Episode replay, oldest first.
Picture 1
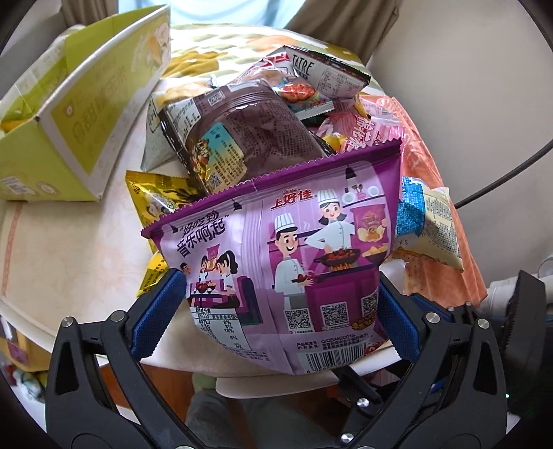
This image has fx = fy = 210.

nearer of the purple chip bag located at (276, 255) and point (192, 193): the purple chip bag located at (276, 255)
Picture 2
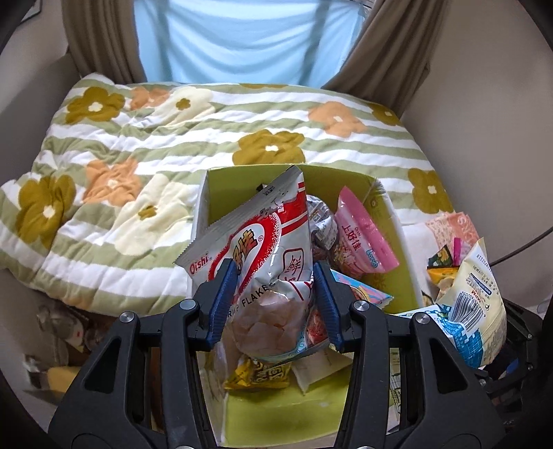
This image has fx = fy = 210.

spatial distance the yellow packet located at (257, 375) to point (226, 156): 27.1 in
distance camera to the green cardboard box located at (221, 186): 10.9 in
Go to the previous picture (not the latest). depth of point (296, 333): 3.2 in
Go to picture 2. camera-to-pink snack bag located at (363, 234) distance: 10.9 in
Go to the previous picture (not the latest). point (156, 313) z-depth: 2.8 in
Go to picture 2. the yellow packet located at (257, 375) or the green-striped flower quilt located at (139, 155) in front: the yellow packet
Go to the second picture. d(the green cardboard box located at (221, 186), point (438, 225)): 22.7 in
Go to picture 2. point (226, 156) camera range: 29.2 in
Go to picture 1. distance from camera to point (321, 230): 3.0 in
